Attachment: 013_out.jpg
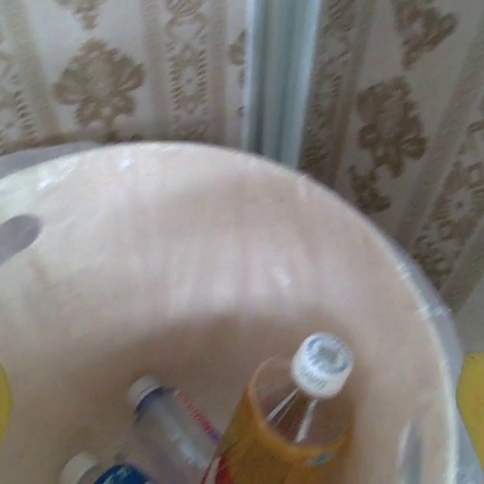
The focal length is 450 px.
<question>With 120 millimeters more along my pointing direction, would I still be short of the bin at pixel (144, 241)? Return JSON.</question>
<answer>{"estimate": true}</answer>
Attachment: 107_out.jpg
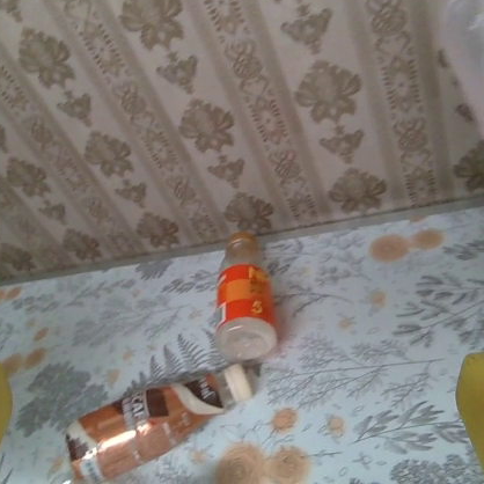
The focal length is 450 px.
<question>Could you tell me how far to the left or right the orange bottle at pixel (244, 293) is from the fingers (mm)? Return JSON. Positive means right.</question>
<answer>{"right_mm": 18}</answer>
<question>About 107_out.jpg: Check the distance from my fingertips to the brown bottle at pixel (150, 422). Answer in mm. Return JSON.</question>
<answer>{"estimate_mm": 331}</answer>
